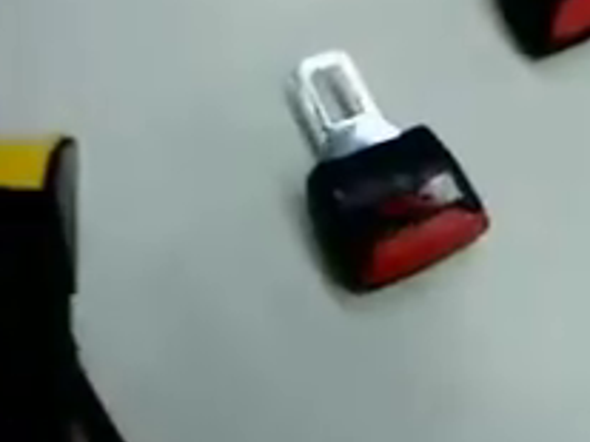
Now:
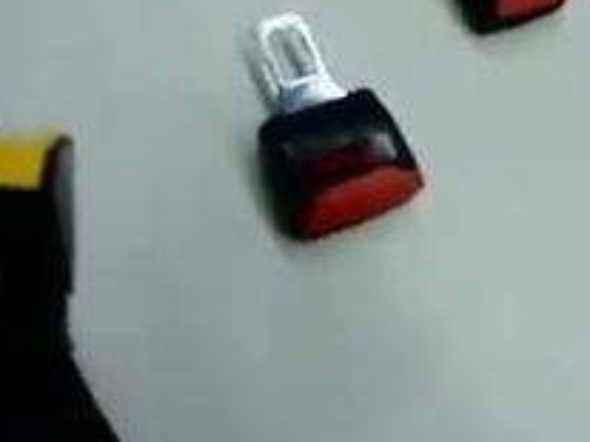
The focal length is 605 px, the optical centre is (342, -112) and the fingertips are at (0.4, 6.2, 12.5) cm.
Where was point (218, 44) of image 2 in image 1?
[256, 84]
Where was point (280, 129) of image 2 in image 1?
[331, 175]
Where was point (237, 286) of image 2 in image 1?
[291, 342]
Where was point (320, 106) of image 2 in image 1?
[373, 148]
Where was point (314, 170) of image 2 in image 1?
[370, 216]
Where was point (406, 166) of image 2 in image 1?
[470, 208]
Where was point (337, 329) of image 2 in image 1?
[392, 376]
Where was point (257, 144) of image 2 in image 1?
[306, 191]
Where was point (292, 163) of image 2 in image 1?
[345, 211]
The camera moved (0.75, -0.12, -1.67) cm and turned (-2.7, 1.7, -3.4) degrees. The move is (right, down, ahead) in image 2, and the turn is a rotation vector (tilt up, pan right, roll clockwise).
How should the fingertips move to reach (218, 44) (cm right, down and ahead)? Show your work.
Same point in image 1: (256, 84)
Lens distortion: too large to triangulate
Depth ≈ 24.3 cm
Right of the camera ≈ -5.2 cm
Down from the camera ≈ 6.5 cm
From the fingertips = (right, down, depth) - fingertips = (-5.2, 6.5, 24.3) - (0.4, 6.2, 12.5) = (-5.6, 0.3, 11.8) cm
Is that point where the fingertips would close? no
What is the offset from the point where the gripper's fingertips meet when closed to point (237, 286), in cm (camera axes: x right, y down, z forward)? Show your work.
Same point in image 1: (291, 342)
Lens distortion: too large to triangulate
Depth ≈ 17.9 cm
Right of the camera ≈ -3.7 cm
Down from the camera ≈ 14.2 cm
From the fingertips = (right, down, depth) - fingertips = (-3.7, 14.2, 17.9) - (0.4, 6.2, 12.5) = (-4.1, 8.0, 5.4) cm
Is that point where the fingertips would close? no
